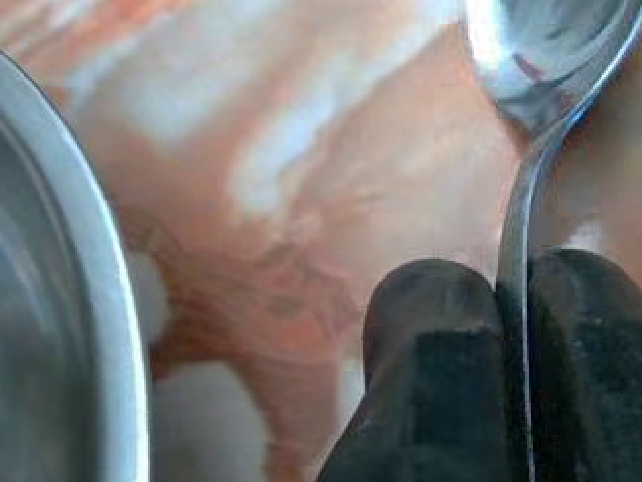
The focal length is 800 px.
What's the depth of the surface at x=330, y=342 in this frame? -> 113 mm.
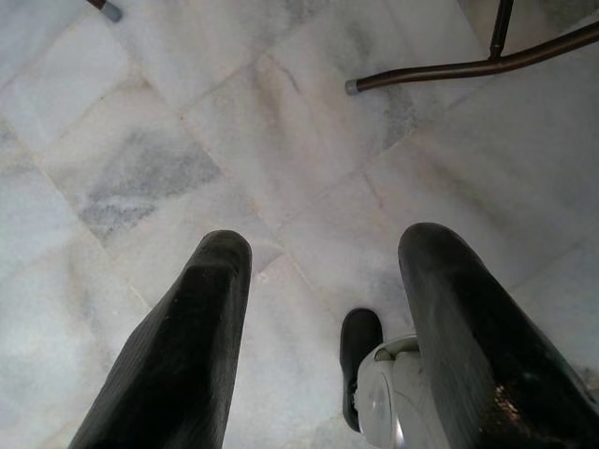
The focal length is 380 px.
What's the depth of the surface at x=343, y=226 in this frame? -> 651 mm.
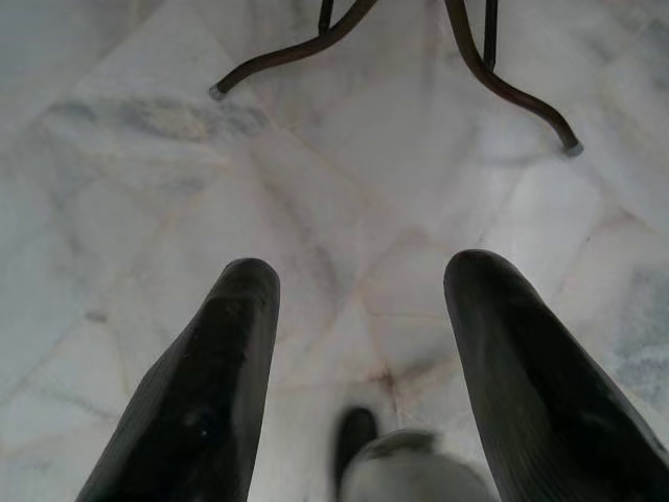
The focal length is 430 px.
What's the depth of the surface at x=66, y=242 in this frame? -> 677 mm.
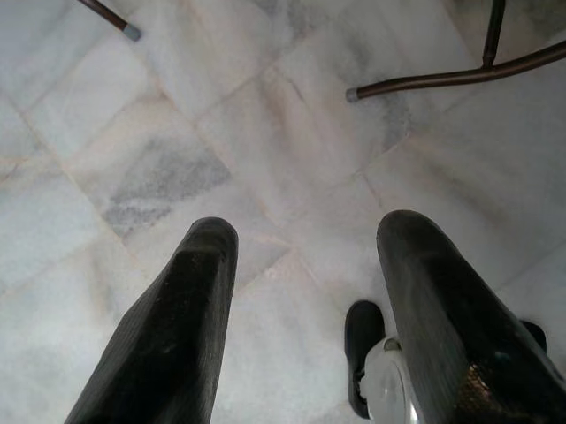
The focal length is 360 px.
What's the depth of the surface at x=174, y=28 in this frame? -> 720 mm.
